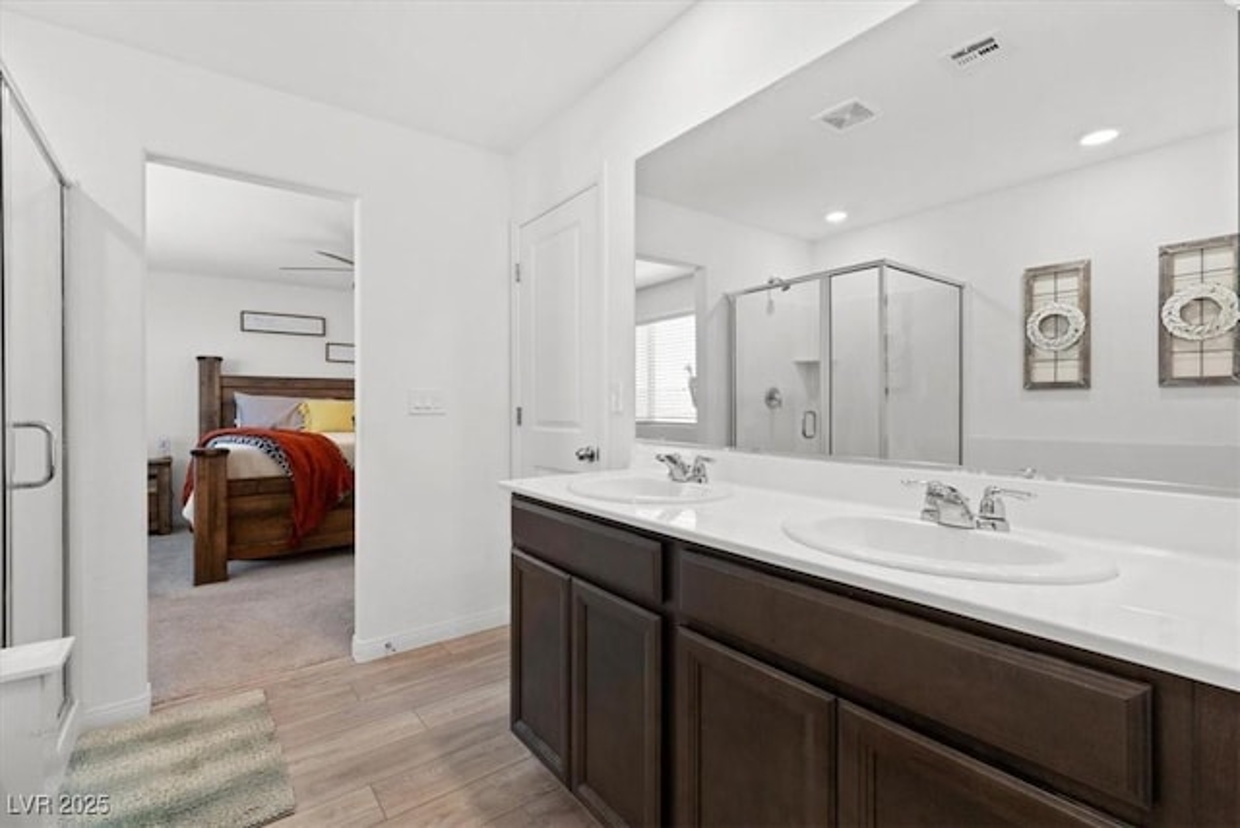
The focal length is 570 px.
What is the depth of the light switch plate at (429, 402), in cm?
269.3
